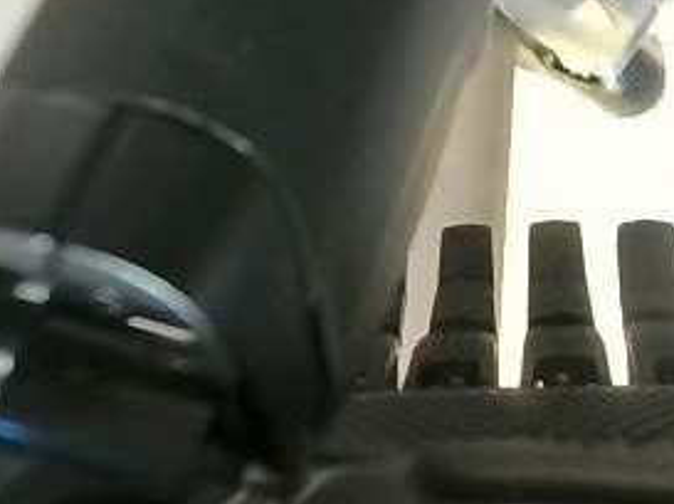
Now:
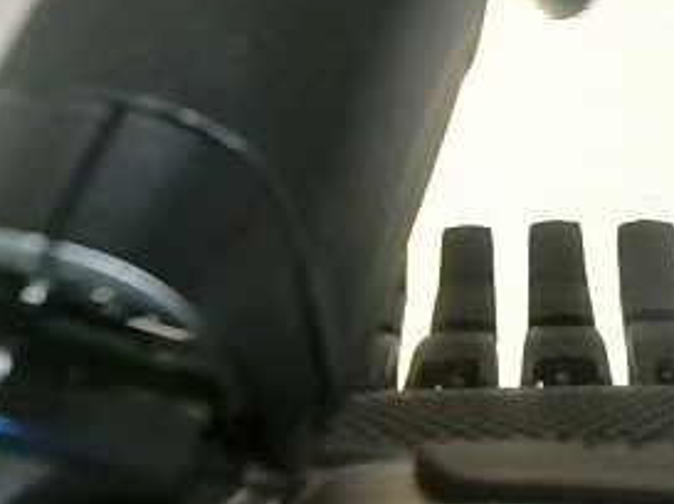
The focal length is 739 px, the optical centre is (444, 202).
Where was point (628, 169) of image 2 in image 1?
out of view
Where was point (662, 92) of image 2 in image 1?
out of view
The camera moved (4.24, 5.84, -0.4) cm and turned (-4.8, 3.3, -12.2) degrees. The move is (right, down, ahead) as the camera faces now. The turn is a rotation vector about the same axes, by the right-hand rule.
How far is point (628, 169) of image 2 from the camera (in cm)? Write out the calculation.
Match in image 1: out of view, so can't triangulate
Estimated depth ~ 65.8 cm
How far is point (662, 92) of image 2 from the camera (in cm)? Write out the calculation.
Match in image 1: out of view, so can't triangulate
Estimated depth ~ 65.0 cm
